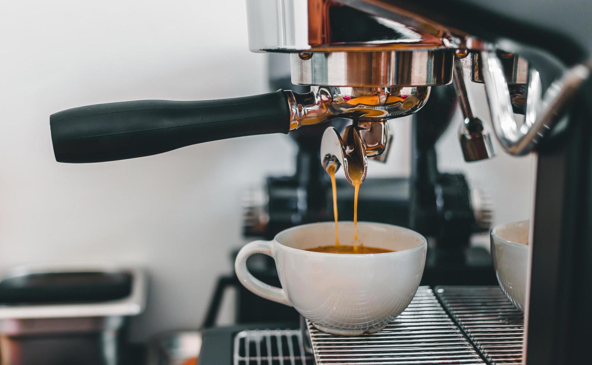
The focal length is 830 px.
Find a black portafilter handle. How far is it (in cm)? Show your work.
Position in the image: (161, 126)
Opposite edges: (51, 138), (289, 111)
Size in the image = sqrt((289 - 51)^2 + (138 - 111)^2) = 240 px
True size: about 13.5 cm
Distance from the camera = focal length * true size / size in the image = 830 * 13.5 / 240 = 46.7 cm
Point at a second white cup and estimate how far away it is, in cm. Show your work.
Position in the image: (512, 259)
Opposite edges: (509, 222), (518, 308)
Size in the image = sqrt((518 - 509)^2 + (308 - 222)^2) = 86 px
True size: about 4.8 cm
Distance from the camera = focal length * true size / size in the image = 830 * 4.8 / 86 = 46.3 cm
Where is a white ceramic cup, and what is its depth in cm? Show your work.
Position in the image: (341, 275)
Opposite edges: (236, 271), (421, 276)
Size in the image = sqrt((421 - 236)^2 + (276 - 271)^2) = 185 px
True size: about 11.6 cm
Distance from the camera = focal length * true size / size in the image = 830 * 11.6 / 185 = 52.0 cm
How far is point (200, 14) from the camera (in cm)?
74.1
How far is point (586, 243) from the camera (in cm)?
38.1
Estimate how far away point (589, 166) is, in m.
0.38
